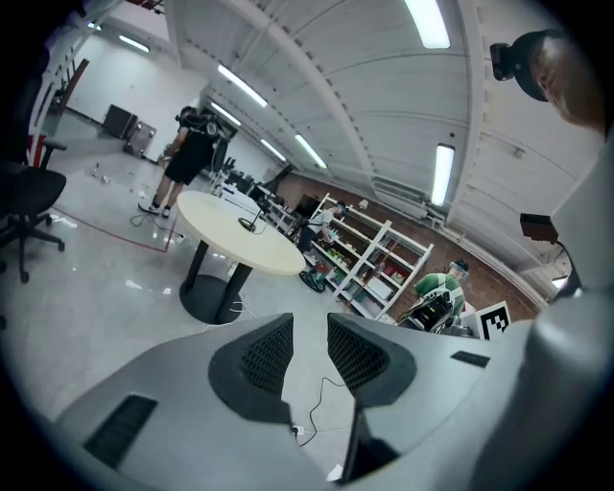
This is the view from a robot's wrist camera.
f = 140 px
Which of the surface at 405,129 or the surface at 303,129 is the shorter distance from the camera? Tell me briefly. Looks like the surface at 405,129.
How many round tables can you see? Just one.
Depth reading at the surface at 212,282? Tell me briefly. Around 1.23 meters.
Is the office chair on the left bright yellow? No, it's black.
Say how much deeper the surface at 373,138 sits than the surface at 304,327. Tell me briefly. 0.57 meters behind.
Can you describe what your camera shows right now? A tilted wide-angle view of a large workshop-like room with a glossy floor, a pale round table, shelving, an office chair and several people, with gripper jaws in the foreground.
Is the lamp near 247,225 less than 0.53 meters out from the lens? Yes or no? No
